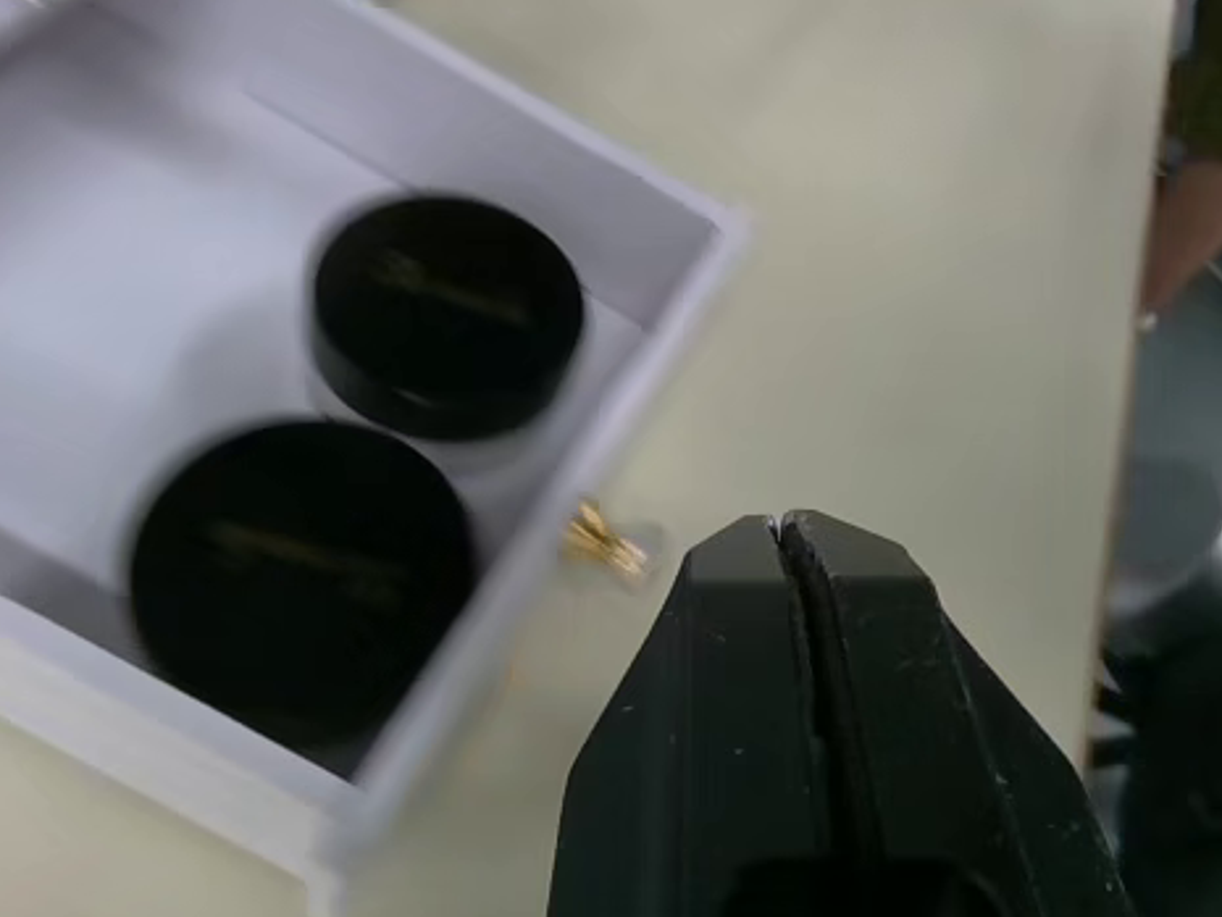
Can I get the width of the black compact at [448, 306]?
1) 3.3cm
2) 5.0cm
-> 2
